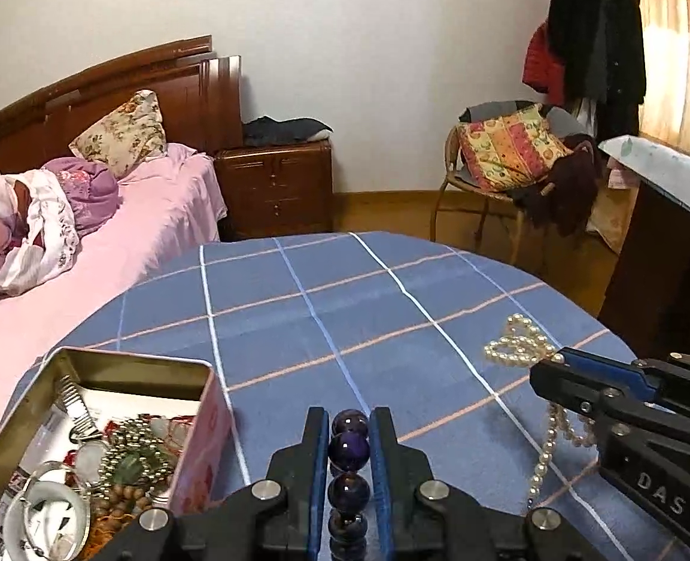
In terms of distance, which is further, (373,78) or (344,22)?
(373,78)

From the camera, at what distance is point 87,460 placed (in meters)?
0.169

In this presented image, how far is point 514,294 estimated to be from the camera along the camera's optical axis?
344 millimetres

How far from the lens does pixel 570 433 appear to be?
154 mm

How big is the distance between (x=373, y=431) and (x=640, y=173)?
4.035 ft

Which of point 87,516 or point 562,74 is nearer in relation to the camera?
point 87,516

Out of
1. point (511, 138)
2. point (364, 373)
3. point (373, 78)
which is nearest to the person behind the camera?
point (364, 373)

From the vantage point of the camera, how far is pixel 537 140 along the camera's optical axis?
1232 mm

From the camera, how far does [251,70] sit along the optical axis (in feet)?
5.498

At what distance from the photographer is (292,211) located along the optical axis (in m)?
1.715

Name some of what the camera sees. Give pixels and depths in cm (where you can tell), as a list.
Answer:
- blue cloth (378, 318): 32.1 cm
- purple bead bracelet (349, 486)
- tin (103, 366): 23.1 cm

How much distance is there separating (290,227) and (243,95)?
78.9 cm

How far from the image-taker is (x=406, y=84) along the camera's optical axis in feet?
6.095

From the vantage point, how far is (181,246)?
1031 mm

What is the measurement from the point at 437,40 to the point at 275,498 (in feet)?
7.367

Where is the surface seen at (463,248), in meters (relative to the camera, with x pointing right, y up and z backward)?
(0.563, 0.162, -1.699)

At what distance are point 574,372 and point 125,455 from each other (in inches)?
9.92

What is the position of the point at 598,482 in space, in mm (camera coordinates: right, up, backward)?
(168, -126, -172)
